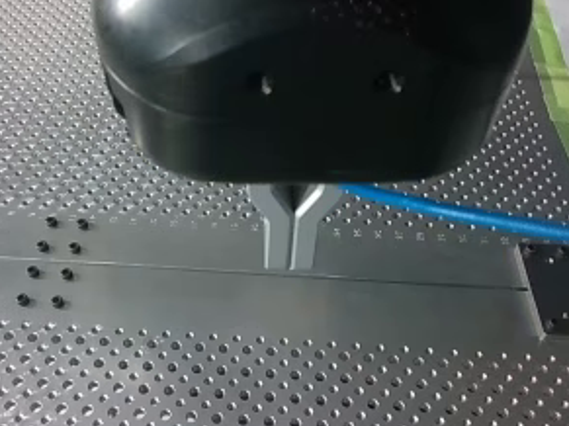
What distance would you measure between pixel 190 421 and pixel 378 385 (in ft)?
0.495

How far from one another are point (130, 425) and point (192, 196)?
24.2 cm

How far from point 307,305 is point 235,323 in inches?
2.59

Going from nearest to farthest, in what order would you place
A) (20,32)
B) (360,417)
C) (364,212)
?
(360,417)
(364,212)
(20,32)

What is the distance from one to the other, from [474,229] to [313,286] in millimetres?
175

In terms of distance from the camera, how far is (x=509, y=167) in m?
0.657

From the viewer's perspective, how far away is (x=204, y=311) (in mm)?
510

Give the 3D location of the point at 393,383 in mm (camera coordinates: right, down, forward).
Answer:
(87, 137, 478)

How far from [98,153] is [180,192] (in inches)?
4.26

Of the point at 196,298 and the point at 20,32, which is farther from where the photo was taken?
the point at 20,32

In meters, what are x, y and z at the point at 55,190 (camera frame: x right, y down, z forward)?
(-0.232, -0.023, 0.592)

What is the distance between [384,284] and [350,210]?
9.2cm

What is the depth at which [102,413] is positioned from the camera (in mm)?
442

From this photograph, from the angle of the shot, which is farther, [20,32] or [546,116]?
[20,32]

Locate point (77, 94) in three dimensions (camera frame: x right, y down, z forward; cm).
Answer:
(-24.6, -14.0, 69.7)

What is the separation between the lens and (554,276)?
0.556 m

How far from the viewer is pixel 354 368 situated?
48.5cm

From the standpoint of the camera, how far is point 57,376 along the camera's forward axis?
46.0cm

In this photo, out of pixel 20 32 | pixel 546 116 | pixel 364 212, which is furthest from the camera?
pixel 20 32

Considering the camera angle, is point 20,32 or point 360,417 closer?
point 360,417

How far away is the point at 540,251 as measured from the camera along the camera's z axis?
57.4cm

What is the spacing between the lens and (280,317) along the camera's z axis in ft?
1.679

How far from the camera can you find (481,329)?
518 mm
